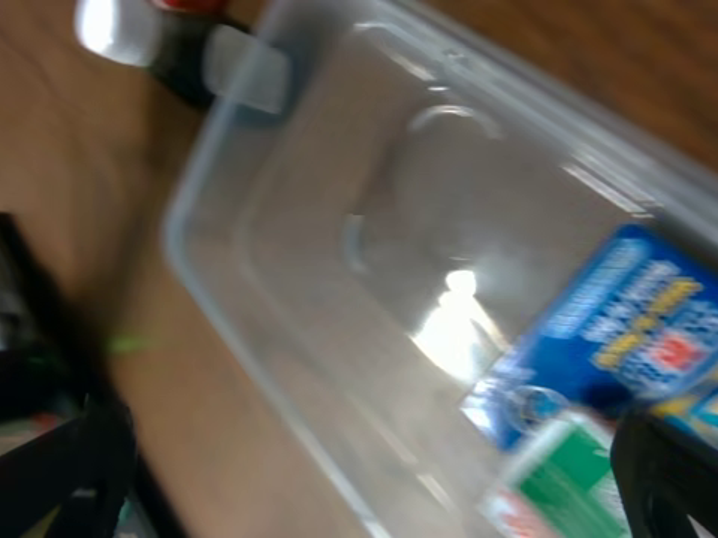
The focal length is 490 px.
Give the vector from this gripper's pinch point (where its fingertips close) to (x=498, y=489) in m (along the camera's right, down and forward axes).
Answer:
(0.047, 0.044, 0.076)

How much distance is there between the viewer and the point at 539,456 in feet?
0.534

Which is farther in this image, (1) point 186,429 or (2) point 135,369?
(2) point 135,369

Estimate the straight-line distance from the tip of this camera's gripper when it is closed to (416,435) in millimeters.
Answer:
167

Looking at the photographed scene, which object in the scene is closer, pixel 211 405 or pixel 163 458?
pixel 211 405

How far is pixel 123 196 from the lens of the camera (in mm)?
395

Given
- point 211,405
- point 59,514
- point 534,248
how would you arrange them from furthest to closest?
point 211,405 → point 534,248 → point 59,514

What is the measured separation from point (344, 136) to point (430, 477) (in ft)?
0.617

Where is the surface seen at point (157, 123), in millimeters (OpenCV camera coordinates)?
(-151, -110, 367)

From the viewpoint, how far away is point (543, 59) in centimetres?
21.1

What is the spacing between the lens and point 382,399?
262 millimetres

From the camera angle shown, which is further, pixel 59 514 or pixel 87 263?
pixel 87 263

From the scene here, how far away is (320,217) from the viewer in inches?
11.12

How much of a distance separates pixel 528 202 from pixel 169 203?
0.857ft

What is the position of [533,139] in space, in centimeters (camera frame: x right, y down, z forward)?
(7.8, -5.8, 21.4)

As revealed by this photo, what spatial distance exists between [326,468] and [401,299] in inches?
4.47

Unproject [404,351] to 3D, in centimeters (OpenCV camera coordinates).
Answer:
(2.4, 4.3, 25.4)

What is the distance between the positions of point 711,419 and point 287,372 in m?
0.217

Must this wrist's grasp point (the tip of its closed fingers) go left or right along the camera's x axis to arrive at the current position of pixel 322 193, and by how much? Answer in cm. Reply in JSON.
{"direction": "left", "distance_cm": 2.3}

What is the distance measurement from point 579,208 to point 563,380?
0.245 feet

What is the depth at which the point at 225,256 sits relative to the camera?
32.9 cm

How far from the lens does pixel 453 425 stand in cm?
23.9

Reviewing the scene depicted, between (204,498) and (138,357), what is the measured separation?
120 millimetres

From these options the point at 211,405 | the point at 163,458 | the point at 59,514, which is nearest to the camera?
the point at 59,514

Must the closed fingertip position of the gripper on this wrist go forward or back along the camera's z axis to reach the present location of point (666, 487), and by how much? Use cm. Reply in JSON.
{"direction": "back", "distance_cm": 1.7}

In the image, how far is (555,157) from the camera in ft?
0.685

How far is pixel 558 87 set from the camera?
0.208 metres
